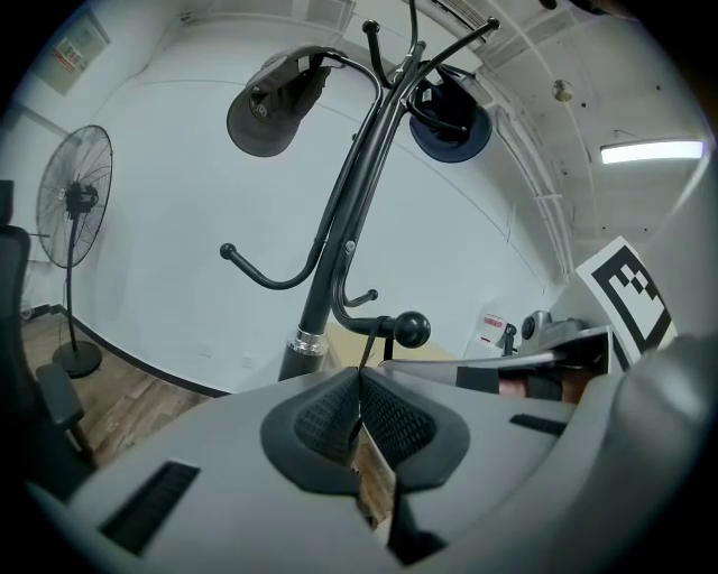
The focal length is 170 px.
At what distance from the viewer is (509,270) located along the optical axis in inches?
77.72

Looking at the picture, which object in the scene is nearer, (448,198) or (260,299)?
(260,299)

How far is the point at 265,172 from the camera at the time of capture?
2.739 feet

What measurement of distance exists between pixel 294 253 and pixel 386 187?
810 millimetres

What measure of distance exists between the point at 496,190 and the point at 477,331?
182.6 centimetres

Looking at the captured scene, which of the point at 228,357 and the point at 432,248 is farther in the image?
the point at 432,248

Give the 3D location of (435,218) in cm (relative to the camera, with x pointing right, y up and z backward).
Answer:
(65.8, 59.0, -134.0)

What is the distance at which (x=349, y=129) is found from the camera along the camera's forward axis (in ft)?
3.20

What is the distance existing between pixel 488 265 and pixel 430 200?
3.687 ft

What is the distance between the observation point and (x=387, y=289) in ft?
4.07

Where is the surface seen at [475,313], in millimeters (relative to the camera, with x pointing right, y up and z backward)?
(1322, -312, -1721)

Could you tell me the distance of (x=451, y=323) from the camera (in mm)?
1576

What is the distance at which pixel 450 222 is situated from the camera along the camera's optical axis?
141.0cm

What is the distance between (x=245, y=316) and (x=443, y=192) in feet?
6.06

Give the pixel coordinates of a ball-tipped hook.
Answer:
(393, 329)

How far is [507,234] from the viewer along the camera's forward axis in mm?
1865

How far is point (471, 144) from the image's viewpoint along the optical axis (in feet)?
0.66

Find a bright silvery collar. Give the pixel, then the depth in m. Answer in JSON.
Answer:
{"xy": [310, 341], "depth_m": 0.203}

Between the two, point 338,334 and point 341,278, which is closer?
point 341,278
